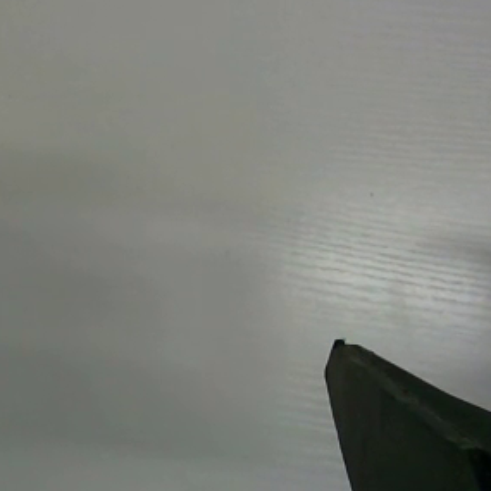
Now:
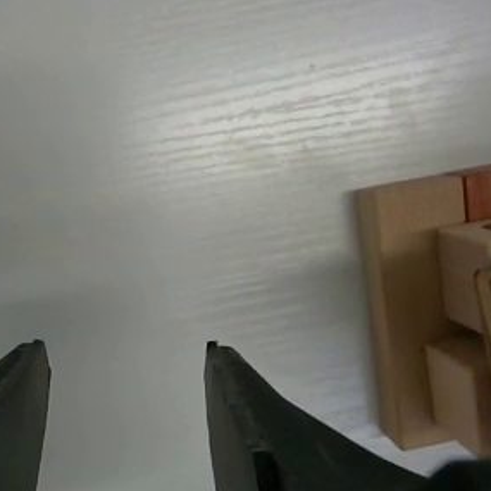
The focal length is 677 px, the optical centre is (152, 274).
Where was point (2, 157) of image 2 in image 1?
[464, 199]
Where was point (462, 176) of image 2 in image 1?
out of view
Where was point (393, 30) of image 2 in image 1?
out of view
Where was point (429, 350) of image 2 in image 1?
out of view
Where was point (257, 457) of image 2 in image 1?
on the gripper
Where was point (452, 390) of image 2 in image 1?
out of view
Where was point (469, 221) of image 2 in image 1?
out of view
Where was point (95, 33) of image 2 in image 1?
out of view
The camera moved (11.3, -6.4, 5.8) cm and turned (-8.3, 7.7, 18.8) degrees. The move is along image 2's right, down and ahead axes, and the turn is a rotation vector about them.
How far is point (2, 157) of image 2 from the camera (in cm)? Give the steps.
Same point in image 1: (464, 199)
Lens distortion: small
Corrected for the turn = (464, 199) rotated by (8.3, -7.7, -18.8) degrees = (315, 23)
Disparity in x = 315 - 2 = 313 px
Pixels from centre = 315 - 152 = 163 px
Depth = (focal length × move right - pixels from centre × move ahead) / disparity = (677 × 11.3 - 163 × 5.8) / 313 = (7650.1 - 945.4) / 313 = 6704.7 / 313 = 21.4 cm
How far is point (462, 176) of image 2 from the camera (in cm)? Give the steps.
Same point in image 1: out of view, so can't triangulate
Estimated depth ≈ 21.4 cm
